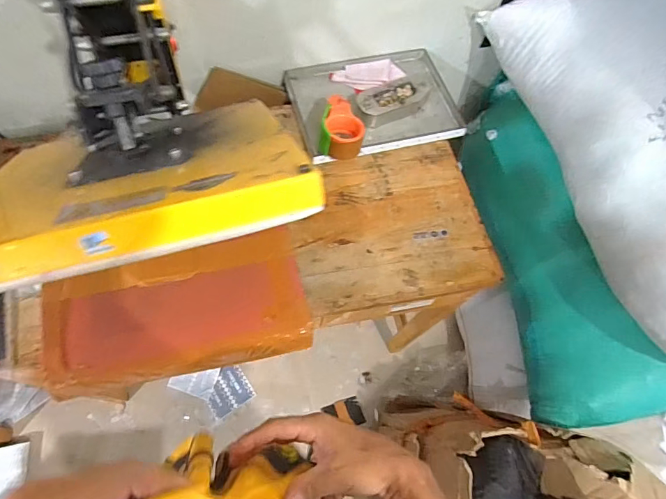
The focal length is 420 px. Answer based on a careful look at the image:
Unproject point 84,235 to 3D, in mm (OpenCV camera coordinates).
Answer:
(-218, -12, 345)

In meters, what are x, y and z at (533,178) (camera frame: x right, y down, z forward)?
(0.488, -0.176, 1.077)

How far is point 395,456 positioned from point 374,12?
93.0cm

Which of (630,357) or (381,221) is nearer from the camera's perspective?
(381,221)

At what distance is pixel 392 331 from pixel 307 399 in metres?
0.373

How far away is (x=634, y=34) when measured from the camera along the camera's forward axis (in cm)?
78.7

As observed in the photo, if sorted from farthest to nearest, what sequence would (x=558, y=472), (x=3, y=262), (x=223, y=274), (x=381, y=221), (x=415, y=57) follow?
(x=558, y=472), (x=415, y=57), (x=381, y=221), (x=223, y=274), (x=3, y=262)

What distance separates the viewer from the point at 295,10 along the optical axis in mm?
872

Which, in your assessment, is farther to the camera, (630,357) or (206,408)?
(206,408)

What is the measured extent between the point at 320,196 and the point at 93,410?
1.315m

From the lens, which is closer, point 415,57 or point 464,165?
point 415,57

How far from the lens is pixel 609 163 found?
32.61 inches

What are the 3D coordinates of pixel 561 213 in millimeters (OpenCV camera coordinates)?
(519, -82, 1012)

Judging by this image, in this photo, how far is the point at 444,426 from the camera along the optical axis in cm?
107.3

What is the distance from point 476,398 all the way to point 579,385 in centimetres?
38.9

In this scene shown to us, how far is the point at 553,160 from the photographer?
103.9 cm

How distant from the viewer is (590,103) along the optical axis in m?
0.869

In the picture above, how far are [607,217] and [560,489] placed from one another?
793mm

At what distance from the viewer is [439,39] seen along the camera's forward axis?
3.415ft

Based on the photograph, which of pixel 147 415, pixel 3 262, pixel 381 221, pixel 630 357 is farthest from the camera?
pixel 147 415

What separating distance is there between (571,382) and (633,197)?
1.560 ft

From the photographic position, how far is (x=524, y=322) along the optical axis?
1154mm

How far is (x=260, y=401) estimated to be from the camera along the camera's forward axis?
4.538 feet
